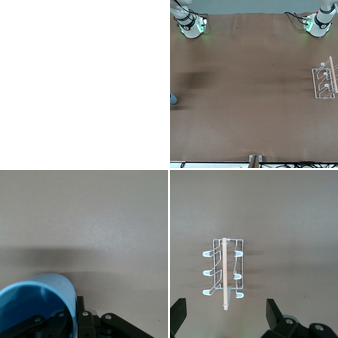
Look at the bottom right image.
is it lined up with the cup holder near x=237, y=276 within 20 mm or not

No

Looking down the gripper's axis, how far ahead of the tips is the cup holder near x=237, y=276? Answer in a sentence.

The axial distance from the jaws to the cup holder near x=237, y=276 is 0.301 m.

